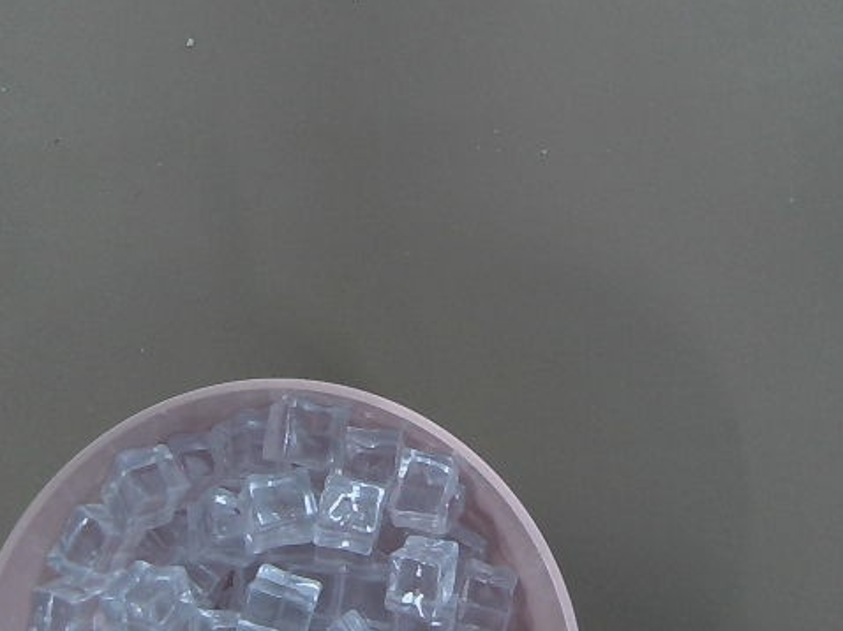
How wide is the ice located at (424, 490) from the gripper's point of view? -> 0.8 inches
